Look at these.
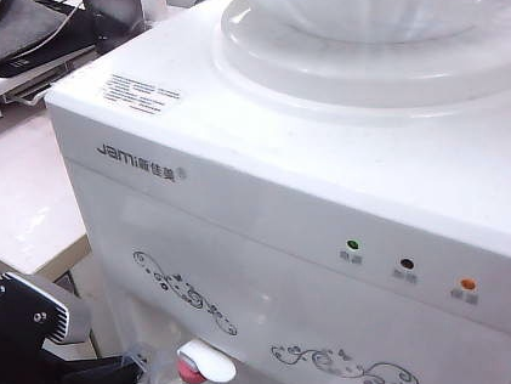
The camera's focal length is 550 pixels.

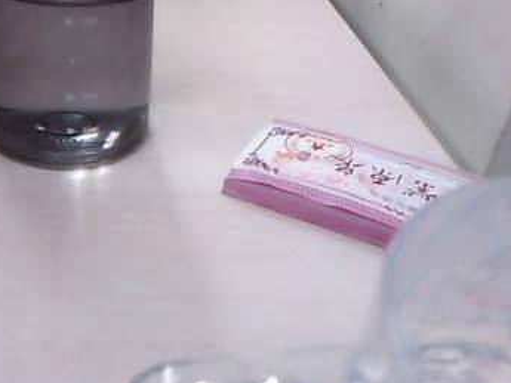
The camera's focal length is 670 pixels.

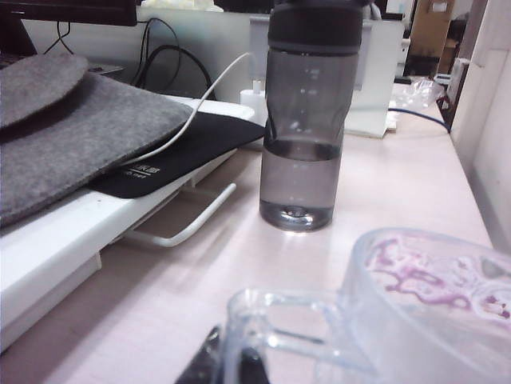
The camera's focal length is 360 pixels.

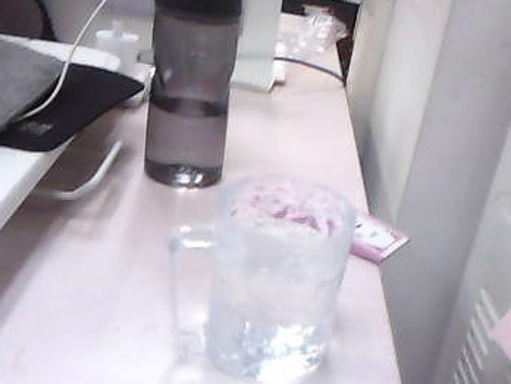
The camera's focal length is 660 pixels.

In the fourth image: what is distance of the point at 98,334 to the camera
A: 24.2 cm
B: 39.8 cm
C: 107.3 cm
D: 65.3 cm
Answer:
B
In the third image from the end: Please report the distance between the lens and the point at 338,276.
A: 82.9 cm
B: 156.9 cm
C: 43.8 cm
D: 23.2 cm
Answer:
D
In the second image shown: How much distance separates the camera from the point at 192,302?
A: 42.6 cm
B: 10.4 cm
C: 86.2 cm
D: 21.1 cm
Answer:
D
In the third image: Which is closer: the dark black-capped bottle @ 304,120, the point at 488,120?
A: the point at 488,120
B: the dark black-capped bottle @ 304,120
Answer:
B
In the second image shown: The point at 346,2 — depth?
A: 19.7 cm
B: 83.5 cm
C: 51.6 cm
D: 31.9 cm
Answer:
C
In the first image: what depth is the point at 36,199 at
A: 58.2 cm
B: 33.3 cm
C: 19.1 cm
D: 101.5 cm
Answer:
A
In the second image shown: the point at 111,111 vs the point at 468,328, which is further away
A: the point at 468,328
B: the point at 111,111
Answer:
B
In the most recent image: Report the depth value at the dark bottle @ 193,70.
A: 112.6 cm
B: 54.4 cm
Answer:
B
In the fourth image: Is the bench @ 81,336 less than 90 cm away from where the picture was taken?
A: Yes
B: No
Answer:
A
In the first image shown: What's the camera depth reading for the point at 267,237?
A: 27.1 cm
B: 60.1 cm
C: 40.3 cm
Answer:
A
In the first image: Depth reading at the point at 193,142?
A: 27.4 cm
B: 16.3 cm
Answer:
A
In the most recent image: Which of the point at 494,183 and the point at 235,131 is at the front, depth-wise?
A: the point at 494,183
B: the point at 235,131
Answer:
A
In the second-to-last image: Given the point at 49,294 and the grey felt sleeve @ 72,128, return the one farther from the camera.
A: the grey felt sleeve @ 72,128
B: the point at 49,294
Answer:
A
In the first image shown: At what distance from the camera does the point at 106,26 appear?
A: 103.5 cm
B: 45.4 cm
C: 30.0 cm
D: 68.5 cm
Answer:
D
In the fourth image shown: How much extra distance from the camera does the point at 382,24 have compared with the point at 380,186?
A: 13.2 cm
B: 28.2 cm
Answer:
A
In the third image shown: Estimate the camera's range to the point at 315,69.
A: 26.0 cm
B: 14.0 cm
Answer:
A
